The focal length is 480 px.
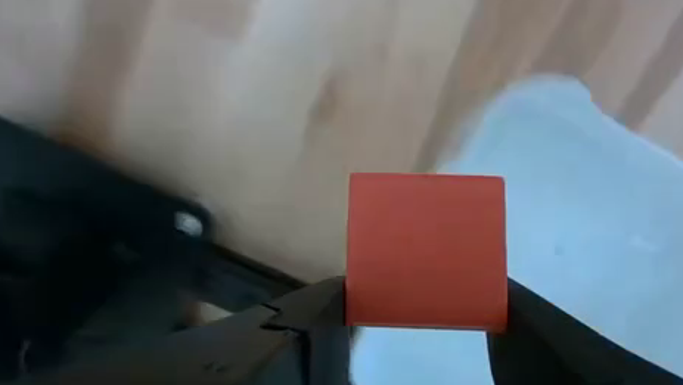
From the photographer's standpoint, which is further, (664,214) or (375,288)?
(664,214)

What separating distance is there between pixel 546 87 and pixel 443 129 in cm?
5.4

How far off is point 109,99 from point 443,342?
0.690 feet

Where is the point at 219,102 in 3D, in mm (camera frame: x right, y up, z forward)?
(-59, 43, 239)

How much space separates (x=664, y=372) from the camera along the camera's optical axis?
6.1 cm

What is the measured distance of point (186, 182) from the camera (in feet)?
0.821

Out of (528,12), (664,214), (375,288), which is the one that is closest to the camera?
(375,288)

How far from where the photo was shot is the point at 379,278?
8.7cm

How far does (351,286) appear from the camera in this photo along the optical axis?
0.290 ft

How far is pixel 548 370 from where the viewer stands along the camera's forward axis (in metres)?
0.068

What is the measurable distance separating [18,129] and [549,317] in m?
0.242

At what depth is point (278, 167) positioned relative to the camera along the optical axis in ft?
0.808

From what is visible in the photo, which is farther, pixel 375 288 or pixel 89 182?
pixel 89 182

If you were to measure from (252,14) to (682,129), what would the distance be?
0.219 m

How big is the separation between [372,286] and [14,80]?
0.771ft

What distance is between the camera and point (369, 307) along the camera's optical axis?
8.7 centimetres

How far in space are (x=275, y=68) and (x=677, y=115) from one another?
0.660 feet

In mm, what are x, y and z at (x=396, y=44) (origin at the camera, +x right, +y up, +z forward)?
(26, 69, 228)

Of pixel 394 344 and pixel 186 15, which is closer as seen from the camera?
pixel 186 15

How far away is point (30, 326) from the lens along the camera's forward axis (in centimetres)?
18.7

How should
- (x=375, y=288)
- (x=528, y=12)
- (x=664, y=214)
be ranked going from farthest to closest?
(x=664, y=214) > (x=528, y=12) > (x=375, y=288)

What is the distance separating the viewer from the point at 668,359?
266 millimetres

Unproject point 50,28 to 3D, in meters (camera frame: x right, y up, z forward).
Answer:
(-0.135, 0.076, 0.234)
